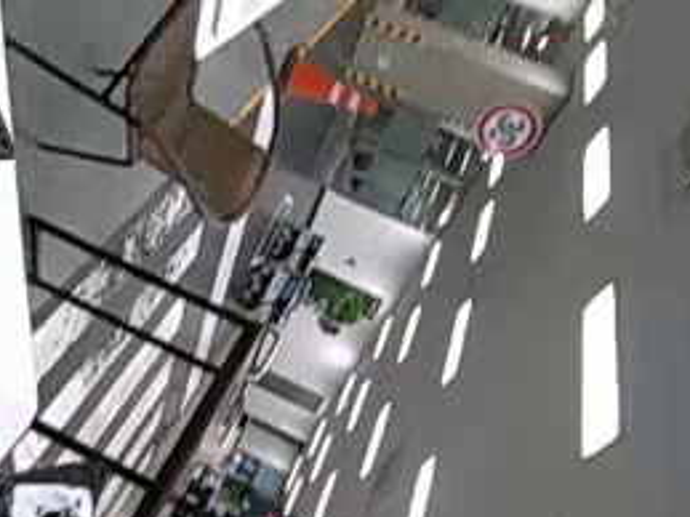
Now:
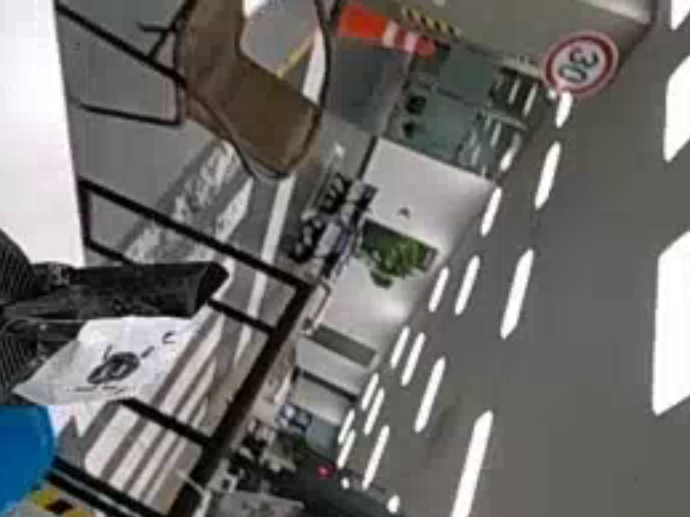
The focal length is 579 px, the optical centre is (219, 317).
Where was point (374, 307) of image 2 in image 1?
[322, 354]
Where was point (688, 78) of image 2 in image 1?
[603, 147]
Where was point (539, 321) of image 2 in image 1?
[476, 368]
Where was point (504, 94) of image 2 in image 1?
[442, 155]
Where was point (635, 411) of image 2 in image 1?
[565, 457]
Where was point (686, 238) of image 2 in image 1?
[608, 291]
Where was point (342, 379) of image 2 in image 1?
[290, 426]
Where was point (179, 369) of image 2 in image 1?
[126, 411]
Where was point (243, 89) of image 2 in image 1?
[195, 133]
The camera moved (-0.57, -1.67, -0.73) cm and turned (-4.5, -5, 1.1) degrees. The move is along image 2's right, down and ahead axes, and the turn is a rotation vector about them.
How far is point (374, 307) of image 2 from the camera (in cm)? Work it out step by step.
In image 1: (322, 354)
Lens distortion: small
With the camera's turn undone = (322, 354) rotated by (4.5, 5, -1.1) degrees = (375, 306)
Shift in x = 375 - 374 = 1 px, too small to triangulate
Estimated depth ≈ 1054.3 cm
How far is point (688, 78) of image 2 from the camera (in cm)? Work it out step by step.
In image 1: (603, 147)
Lens distortion: small
With the camera's turn undone = (603, 147) rotated by (4.5, 5, -1.1) degrees = (689, 74)
Shift in y = 74 - 78 = -4 px, too small to triangulate
Estimated depth ≈ 453.3 cm
